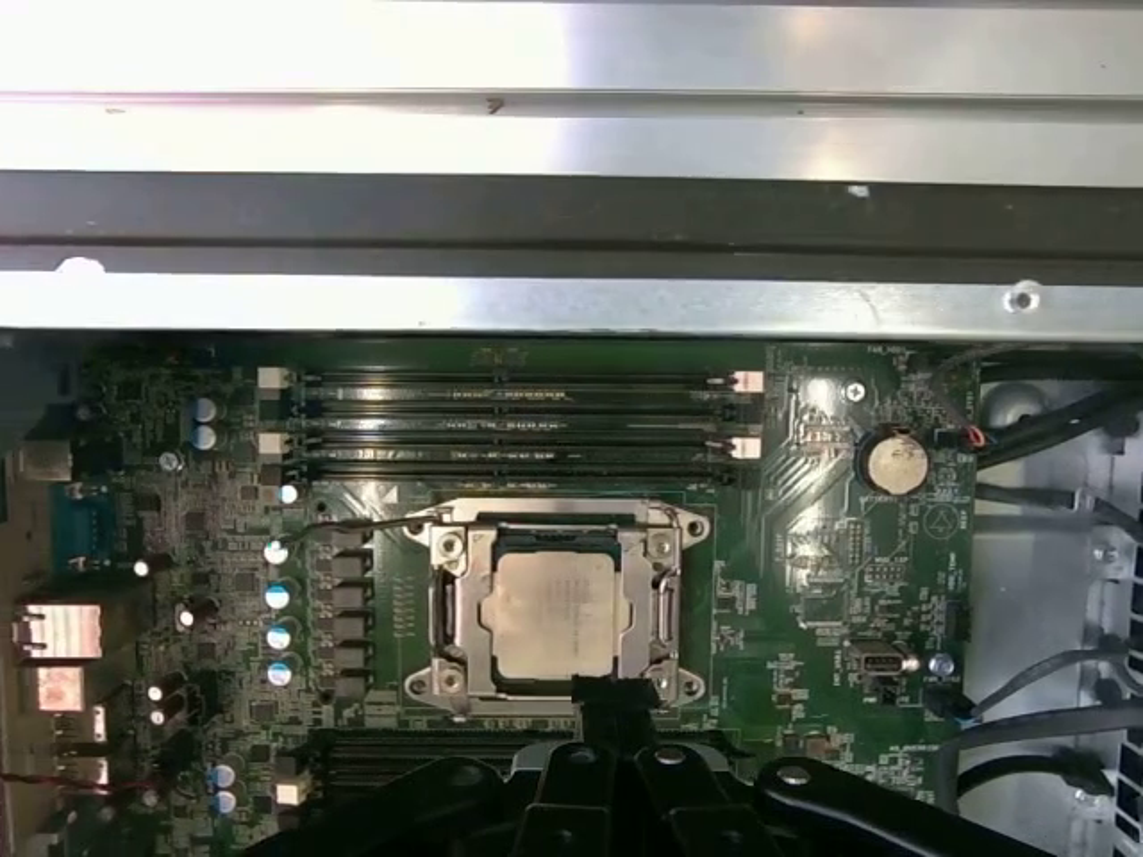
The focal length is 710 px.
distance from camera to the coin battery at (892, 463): 24 cm
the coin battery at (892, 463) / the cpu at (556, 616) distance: 12 cm
